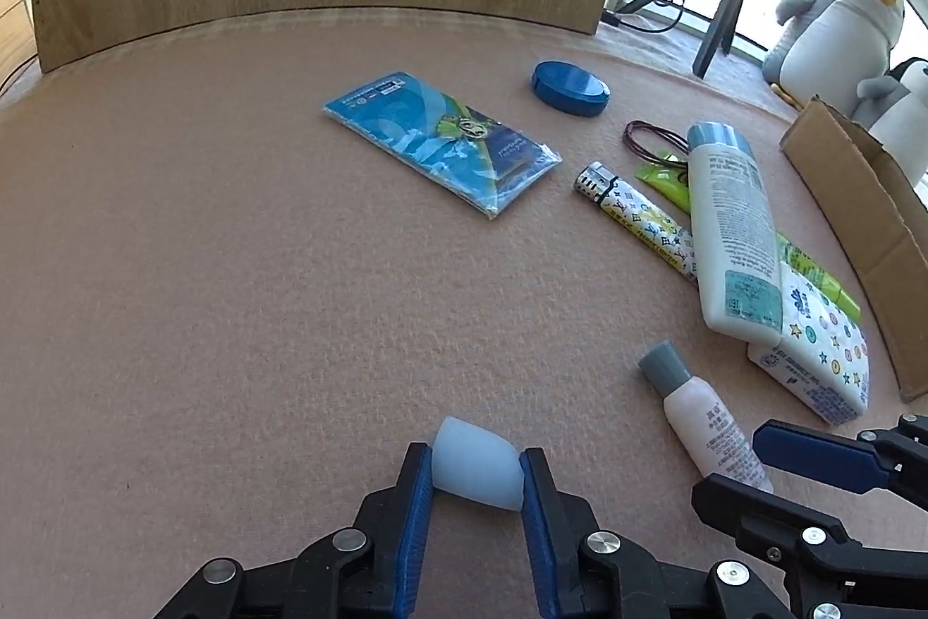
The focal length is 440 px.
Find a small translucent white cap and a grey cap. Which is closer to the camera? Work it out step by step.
Small translucent white cap: pixel (474, 465), depth ≈ 11.9 cm
Grey cap: pixel (663, 363), depth ≈ 14.5 cm
Compare the depths: 11.9 < 14.5
Closer to the camera: small translucent white cap
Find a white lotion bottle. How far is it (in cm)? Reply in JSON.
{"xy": [713, 440], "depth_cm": 13.0}
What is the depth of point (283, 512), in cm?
11.2
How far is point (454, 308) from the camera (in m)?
0.153
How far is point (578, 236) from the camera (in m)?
0.181
